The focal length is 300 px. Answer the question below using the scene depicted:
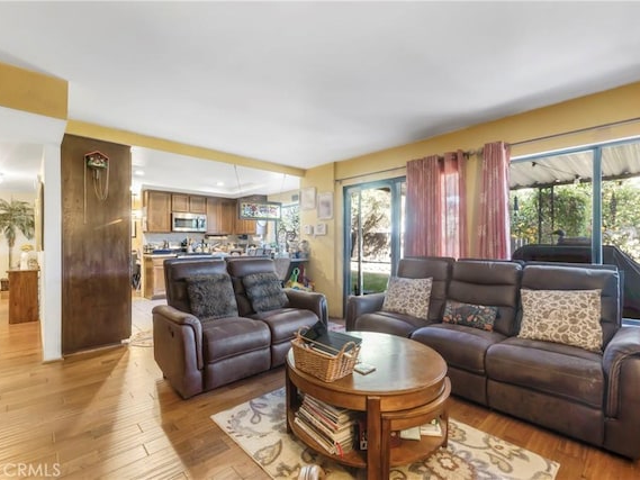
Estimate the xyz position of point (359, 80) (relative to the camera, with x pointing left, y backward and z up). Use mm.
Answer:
(-329, -2548, 1340)

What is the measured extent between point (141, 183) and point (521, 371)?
703 centimetres

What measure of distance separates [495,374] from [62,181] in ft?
14.6

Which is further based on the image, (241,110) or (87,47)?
(241,110)

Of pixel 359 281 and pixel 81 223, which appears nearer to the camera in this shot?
pixel 81 223

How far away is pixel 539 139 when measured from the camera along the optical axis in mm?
3083

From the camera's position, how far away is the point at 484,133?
3.47 metres

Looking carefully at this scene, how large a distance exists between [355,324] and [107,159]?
11.1 feet

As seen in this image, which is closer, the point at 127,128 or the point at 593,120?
the point at 593,120

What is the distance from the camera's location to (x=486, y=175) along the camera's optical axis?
3316 millimetres

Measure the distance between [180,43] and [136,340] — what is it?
11.2 ft

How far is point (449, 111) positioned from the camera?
3.18 metres

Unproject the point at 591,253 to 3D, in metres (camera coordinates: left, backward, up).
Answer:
(-2.58, -2.93, -0.13)

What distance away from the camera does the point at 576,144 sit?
2877mm

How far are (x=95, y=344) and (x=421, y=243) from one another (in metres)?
4.03

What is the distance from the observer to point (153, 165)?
15.9 feet

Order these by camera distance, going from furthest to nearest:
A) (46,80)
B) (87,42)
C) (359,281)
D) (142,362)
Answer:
1. (359,281)
2. (142,362)
3. (46,80)
4. (87,42)

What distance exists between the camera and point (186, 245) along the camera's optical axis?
749 centimetres

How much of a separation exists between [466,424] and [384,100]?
277 cm

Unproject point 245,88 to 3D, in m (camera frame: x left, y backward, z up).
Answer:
(0.65, -2.64, 1.33)

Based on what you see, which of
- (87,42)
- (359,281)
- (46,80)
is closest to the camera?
(87,42)

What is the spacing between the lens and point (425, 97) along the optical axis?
286 centimetres

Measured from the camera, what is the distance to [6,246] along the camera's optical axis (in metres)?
6.98
